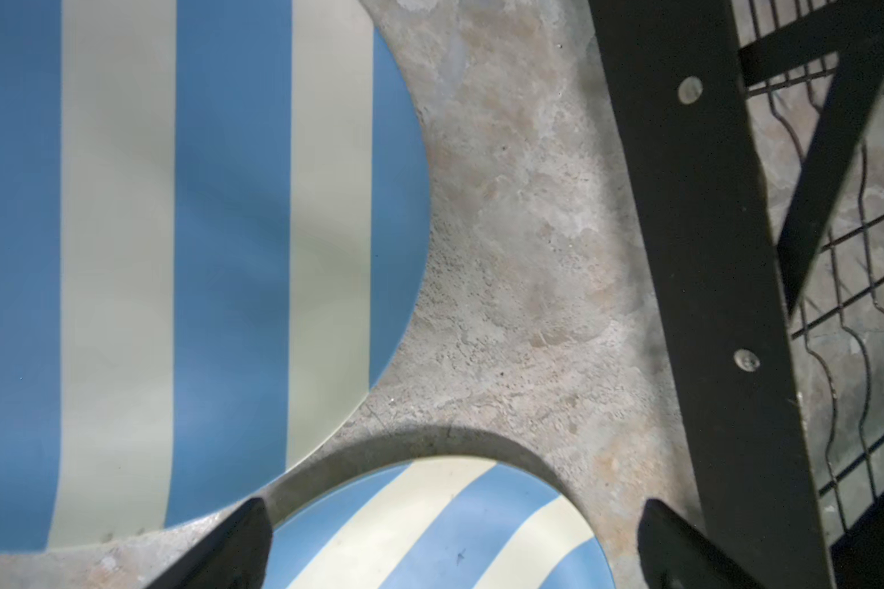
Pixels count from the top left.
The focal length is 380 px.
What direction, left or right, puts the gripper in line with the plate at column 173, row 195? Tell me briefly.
Left.

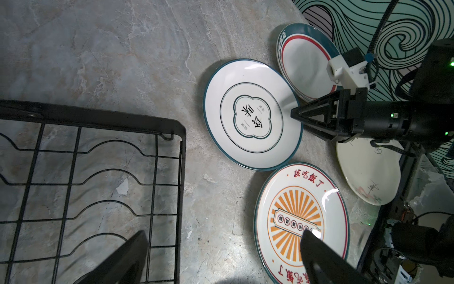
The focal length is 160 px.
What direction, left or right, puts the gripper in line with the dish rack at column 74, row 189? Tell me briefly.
Left.

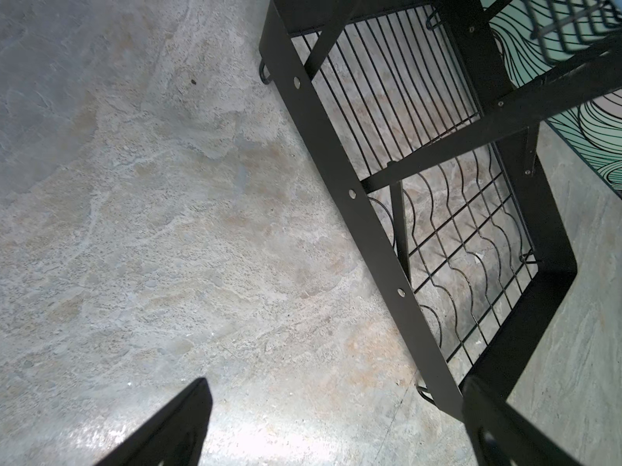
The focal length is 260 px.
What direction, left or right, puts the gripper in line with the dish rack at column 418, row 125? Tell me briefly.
Right.

